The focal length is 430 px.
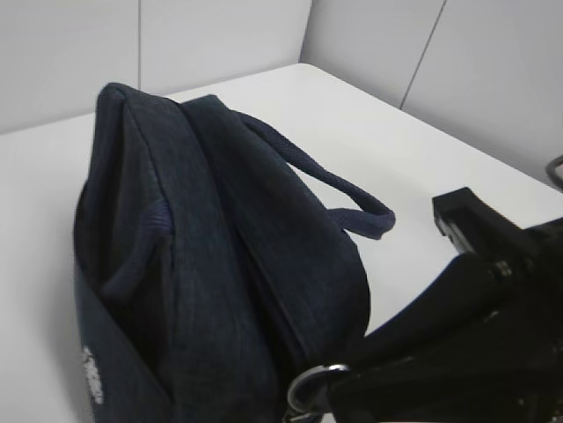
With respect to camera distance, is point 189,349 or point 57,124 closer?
point 189,349

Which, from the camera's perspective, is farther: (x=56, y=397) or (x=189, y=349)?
(x=56, y=397)

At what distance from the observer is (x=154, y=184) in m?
0.201

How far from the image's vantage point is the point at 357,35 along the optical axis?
80.0cm

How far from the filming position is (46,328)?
1.131 ft

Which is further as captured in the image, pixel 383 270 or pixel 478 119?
pixel 478 119

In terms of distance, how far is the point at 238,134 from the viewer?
260 millimetres

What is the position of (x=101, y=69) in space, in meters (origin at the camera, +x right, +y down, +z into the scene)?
(-0.225, -0.160, 0.547)

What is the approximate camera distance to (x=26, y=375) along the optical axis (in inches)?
12.39

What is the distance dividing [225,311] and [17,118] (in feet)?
1.451

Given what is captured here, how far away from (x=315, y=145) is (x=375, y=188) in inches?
4.42

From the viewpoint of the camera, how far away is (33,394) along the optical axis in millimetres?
306

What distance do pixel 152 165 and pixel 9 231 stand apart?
282 mm

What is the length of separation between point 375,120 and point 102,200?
0.563 meters

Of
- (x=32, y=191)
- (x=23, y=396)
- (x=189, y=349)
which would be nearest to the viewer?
(x=189, y=349)

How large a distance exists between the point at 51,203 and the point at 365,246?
0.337 metres

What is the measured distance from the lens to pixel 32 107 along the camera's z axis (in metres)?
0.506

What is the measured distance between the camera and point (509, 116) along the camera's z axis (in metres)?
0.696

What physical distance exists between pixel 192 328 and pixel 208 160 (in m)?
0.102

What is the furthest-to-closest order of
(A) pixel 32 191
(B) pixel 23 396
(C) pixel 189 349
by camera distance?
(A) pixel 32 191 > (B) pixel 23 396 > (C) pixel 189 349

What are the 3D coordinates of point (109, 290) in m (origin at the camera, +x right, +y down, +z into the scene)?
(-0.089, 0.048, 0.226)

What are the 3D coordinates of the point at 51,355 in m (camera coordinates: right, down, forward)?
(-0.173, 0.119, 0.329)

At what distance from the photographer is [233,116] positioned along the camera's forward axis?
0.273 metres
